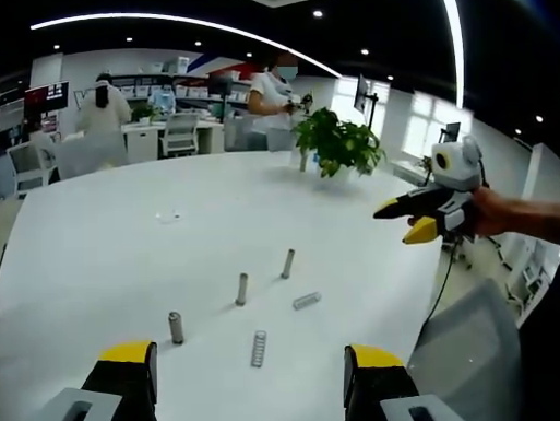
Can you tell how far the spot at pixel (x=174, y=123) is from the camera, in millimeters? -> 2644 millimeters
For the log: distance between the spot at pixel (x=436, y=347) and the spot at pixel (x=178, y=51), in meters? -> 6.679 meters
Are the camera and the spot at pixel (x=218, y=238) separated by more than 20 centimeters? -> Yes
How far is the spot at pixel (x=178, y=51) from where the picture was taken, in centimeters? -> 450.2 centimeters
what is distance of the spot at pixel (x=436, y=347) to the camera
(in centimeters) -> 28.8 centimeters
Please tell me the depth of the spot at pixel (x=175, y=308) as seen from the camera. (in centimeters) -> 29.3 centimeters
